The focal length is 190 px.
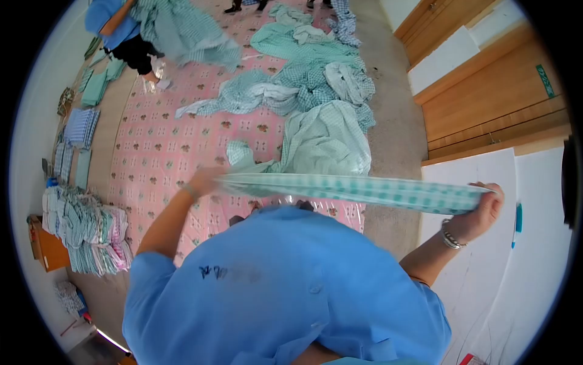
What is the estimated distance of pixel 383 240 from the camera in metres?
1.71

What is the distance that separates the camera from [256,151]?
52.91 inches

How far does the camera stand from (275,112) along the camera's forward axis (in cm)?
139.3

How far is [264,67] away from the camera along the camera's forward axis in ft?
4.61

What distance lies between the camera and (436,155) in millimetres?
1717

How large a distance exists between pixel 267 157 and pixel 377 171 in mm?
1064

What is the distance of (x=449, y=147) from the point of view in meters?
1.56

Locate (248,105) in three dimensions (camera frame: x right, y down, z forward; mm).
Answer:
(-341, -588, 1301)

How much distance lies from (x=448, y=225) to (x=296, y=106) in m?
1.37

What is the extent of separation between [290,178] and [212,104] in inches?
52.37

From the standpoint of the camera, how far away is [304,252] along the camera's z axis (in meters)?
0.21

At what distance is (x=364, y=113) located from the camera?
4.534 feet

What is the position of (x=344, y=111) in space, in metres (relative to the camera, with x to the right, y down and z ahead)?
(0.381, -0.535, 1.296)

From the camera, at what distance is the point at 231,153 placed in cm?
127.5

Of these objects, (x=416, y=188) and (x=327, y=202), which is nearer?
(x=416, y=188)

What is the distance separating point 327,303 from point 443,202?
20.6 centimetres

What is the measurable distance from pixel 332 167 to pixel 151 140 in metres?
1.55

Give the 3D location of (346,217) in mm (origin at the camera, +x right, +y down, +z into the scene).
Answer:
(413, 269, 1392)

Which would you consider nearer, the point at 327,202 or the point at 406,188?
the point at 406,188

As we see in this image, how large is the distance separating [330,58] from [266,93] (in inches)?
28.55
